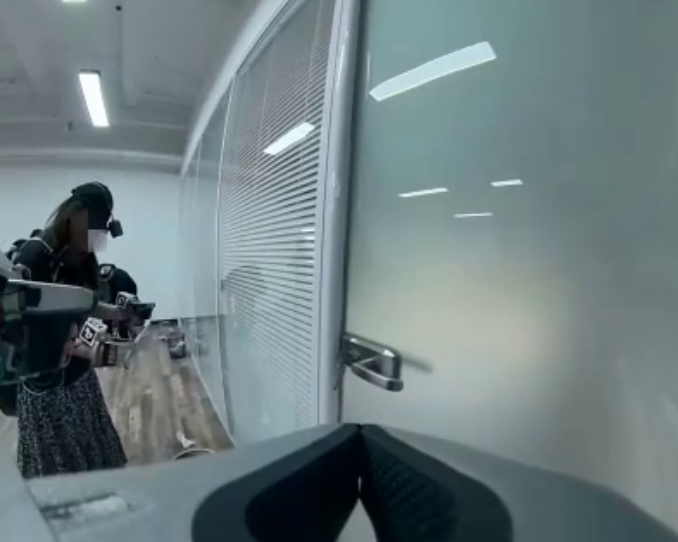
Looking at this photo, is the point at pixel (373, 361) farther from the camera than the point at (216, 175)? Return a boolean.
false
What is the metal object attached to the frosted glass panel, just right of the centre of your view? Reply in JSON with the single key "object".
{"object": "door handle"}
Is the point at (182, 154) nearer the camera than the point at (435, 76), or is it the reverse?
The point at (435, 76) is the nearer one.
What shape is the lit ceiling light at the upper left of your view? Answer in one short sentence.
The ceiling light is a long, narrow rectangle.
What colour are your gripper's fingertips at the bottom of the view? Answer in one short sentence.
My gripper's fingertips are black.
